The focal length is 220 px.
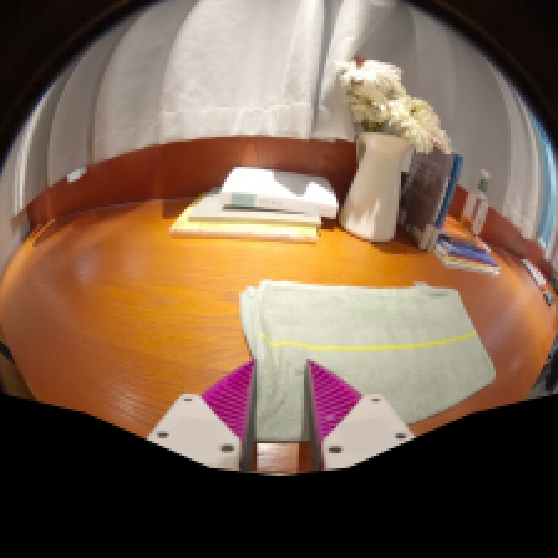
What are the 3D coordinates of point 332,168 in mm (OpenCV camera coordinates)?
(132, -273, 482)

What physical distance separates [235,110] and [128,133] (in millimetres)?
259

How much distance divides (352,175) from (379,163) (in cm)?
16.2

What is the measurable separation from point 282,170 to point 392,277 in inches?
14.00

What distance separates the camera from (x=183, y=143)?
43.9 cm

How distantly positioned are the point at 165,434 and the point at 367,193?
0.44 meters

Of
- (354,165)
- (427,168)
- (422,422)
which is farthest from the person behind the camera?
(354,165)

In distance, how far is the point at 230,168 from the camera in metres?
0.49

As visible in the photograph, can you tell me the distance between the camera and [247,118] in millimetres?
383

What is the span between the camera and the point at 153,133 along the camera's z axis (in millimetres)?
362

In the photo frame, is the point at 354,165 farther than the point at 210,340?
Yes

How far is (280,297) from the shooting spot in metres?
0.28

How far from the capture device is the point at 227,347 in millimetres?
219

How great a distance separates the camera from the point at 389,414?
76 mm

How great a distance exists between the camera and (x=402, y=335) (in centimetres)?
23.2

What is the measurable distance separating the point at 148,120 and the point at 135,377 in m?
0.53

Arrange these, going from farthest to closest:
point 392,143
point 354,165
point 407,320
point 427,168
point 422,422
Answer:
1. point 354,165
2. point 427,168
3. point 392,143
4. point 407,320
5. point 422,422

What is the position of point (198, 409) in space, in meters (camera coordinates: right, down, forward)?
(-0.039, 0.063, 0.086)

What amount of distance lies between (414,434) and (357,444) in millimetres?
162

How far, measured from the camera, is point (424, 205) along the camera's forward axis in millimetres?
385

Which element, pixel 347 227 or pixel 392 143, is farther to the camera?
pixel 347 227

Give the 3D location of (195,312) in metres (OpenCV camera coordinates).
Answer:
(-0.102, 0.042, 0.250)

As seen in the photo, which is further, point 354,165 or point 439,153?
point 354,165
